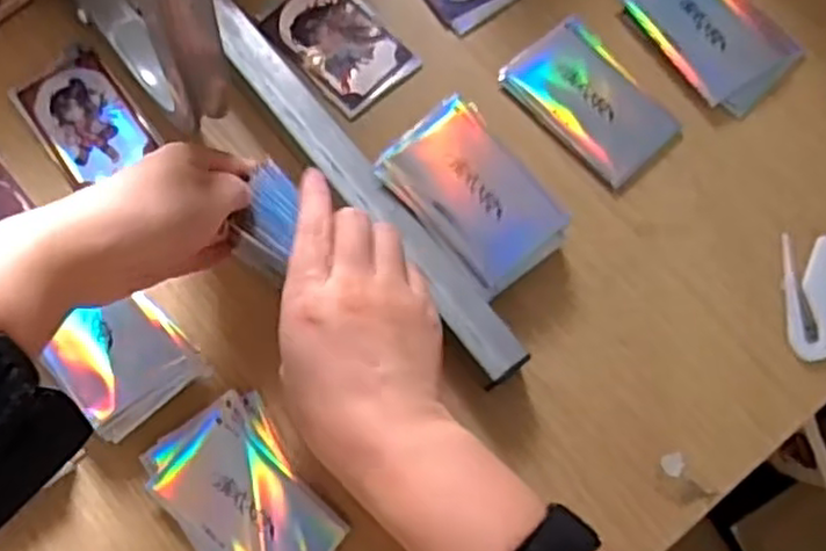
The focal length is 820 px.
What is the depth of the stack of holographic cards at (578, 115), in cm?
49.3
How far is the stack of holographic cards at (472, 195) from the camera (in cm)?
46.0
